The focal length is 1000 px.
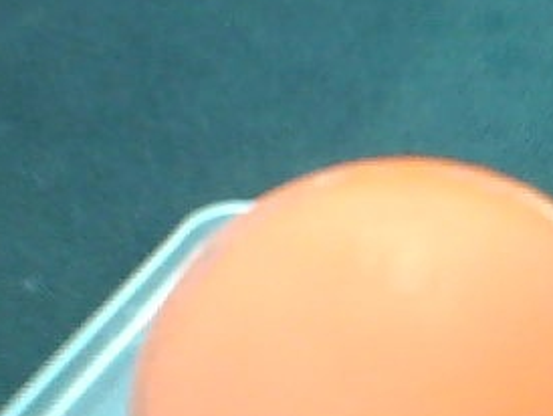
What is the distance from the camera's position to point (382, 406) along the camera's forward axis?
7.6cm

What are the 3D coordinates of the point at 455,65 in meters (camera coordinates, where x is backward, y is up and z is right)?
(-0.367, 0.053, 0.066)

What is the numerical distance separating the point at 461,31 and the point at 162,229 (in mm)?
142

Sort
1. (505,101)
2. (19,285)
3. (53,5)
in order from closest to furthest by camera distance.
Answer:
1. (19,285)
2. (505,101)
3. (53,5)

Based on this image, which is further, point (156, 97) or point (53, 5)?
point (53, 5)

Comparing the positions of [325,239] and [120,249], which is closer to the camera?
[325,239]

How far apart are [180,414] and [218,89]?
0.981ft

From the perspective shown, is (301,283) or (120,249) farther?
(120,249)

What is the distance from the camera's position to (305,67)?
0.38m

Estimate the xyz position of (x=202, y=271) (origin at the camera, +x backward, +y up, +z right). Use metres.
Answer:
(-0.090, -0.006, -0.006)

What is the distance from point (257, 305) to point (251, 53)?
309mm

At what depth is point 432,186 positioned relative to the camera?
0.09 m

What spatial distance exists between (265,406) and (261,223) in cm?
1.9

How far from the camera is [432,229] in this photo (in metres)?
0.08

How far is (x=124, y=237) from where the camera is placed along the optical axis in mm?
327

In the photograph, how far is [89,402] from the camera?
284mm

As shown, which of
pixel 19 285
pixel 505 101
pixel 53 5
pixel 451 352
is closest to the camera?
pixel 451 352

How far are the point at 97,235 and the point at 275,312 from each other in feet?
0.83

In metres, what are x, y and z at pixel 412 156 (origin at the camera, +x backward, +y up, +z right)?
(-0.335, 0.018, 0.046)

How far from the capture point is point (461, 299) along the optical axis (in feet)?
0.26

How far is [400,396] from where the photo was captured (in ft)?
0.25

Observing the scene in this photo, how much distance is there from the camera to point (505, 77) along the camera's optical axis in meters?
0.36
